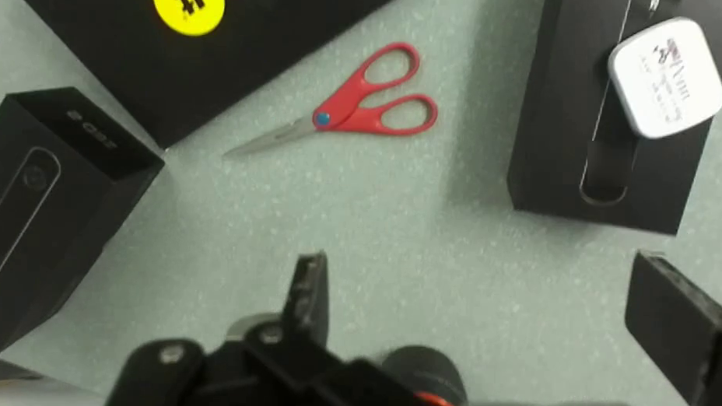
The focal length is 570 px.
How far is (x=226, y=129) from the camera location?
46.8 centimetres

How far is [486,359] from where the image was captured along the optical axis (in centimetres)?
48.7

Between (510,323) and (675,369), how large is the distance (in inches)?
13.75

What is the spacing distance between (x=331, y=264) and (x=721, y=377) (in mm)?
404

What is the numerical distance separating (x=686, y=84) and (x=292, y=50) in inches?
10.26

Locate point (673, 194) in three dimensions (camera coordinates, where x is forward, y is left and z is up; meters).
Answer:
(0.352, -0.193, 0.006)

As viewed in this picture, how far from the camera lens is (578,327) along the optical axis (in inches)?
18.31

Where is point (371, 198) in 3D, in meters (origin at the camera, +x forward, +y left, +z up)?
(0.464, -0.009, 0.003)

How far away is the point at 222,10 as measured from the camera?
0.412m

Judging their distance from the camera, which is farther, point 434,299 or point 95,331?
point 95,331

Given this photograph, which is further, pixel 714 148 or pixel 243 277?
pixel 243 277

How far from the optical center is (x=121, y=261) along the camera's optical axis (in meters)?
0.521

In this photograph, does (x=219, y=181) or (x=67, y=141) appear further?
(x=219, y=181)

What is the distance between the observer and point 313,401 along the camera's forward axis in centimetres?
9.2

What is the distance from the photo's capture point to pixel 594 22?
1.097ft

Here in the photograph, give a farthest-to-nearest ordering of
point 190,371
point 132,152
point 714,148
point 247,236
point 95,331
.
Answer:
point 95,331 > point 247,236 > point 132,152 > point 714,148 > point 190,371

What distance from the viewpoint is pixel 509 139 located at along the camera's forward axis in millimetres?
432

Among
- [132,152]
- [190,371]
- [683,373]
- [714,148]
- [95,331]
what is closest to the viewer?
[190,371]

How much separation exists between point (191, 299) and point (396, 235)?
20.2cm

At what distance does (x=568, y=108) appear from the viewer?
1.146ft

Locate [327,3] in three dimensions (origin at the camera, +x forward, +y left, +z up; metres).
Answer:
(0.408, 0.024, 0.142)

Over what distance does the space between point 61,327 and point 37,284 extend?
0.126 metres

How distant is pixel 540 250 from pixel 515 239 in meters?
0.021
